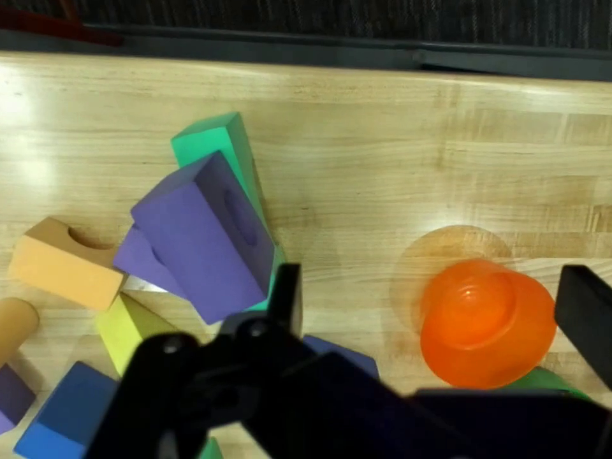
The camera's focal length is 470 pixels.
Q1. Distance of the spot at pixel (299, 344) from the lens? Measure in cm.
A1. 11.0 centimeters, roughly.

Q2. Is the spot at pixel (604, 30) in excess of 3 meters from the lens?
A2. nope

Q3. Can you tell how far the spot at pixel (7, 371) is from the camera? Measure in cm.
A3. 44.0 centimeters, roughly.

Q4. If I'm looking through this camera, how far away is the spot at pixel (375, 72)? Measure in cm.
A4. About 35.8 centimeters.

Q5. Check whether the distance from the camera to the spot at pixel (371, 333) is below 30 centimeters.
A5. nope

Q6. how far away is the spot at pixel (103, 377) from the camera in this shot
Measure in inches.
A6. Roughly 17.7 inches.

